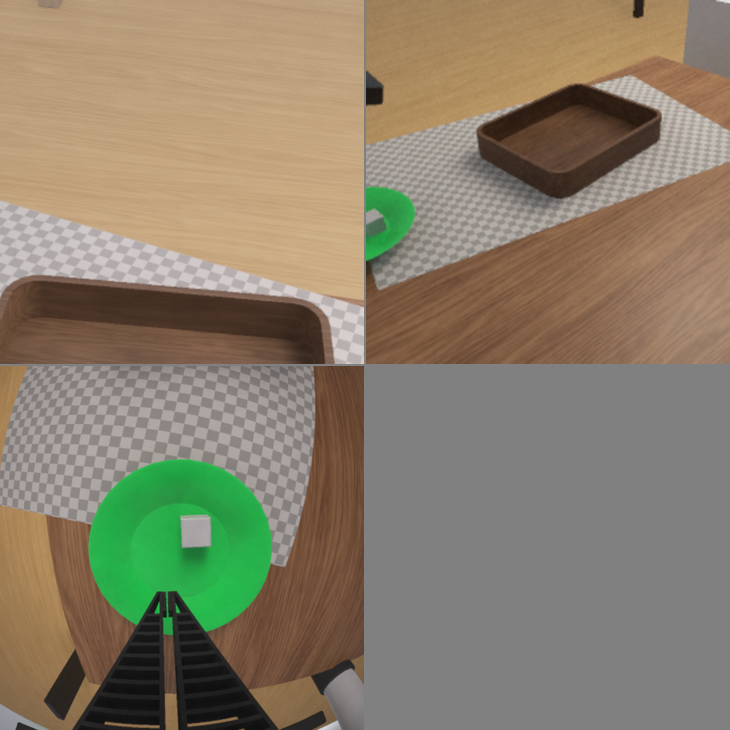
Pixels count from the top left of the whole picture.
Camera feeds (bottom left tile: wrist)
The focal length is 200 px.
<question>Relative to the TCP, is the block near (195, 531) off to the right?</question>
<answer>Yep</answer>
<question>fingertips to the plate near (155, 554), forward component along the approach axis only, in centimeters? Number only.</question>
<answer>6.6</answer>
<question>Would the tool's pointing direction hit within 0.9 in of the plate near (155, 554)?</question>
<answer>Yep</answer>
